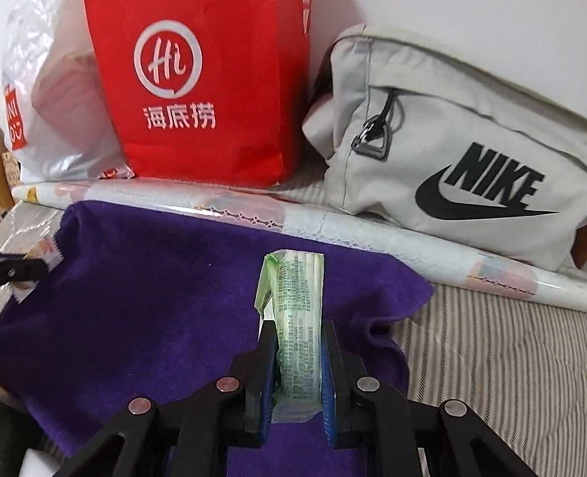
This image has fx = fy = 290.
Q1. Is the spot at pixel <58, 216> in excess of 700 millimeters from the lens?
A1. No

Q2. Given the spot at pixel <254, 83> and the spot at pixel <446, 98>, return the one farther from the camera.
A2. spot at pixel <254, 83>

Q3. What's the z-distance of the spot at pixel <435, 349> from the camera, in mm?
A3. 195

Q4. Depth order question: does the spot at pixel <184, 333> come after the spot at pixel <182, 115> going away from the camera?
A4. No

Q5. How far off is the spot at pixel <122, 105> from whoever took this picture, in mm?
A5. 269

